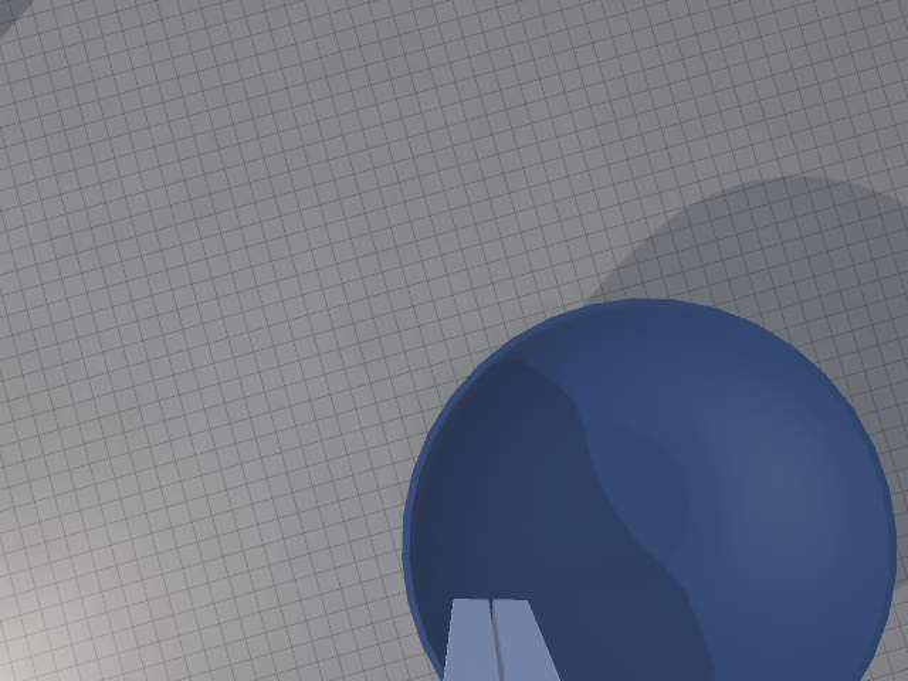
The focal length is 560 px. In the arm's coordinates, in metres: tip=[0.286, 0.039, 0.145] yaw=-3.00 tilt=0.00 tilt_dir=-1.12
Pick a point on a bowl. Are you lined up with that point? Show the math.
Bowl: at (656, 501)
Where the gripper would land: (474, 497)
Gap right in the image ≈ 0.091 m
Gap up in the image ≈ -0.004 m
Image right, in the arm's axes = (cos(yaw), sin(yaw)) = (cos(-3.00), sin(-3.00)) = (-0.990, -0.141)
Image up, in the arm's axes = (-sin(yaw), cos(yaw)) = (0.141, -0.990)
Move = gap right × image right + gap up × image up = 0.091 × (-0.990, -0.141) + (-0.004) × (0.141, -0.990) = (-0.091, -0.009) m
New position = tip + move = (0.286, 0.039) + (-0.091, -0.009) = (0.195, 0.030) m
Length of the move = √((-0.091)² + (-0.009)²) = 0.091 m
Lined up (within 0.02 m)? 0.091 ≥ 0.02, so no
